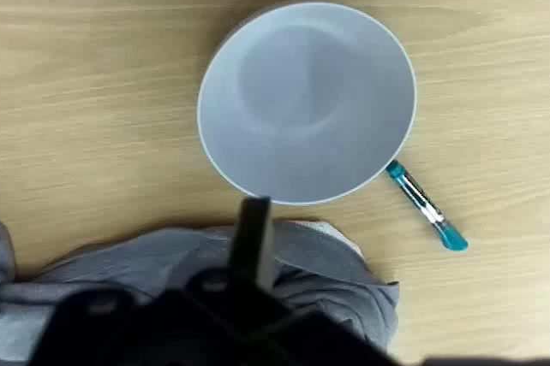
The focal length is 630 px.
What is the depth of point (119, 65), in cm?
49.6
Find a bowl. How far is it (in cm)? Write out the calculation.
Position in the image: (306, 95)
Edges: (277, 203), (336, 3)
Apparent span = √((336 − 277)² + (203 − 3)²) = 209 px
True span ≈ 16.8 cm
Depth = focal length × true span ÷ apparent span = 630 × 16.8 ÷ 209 = 50.6 cm
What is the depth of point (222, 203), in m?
0.580
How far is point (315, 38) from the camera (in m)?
0.506
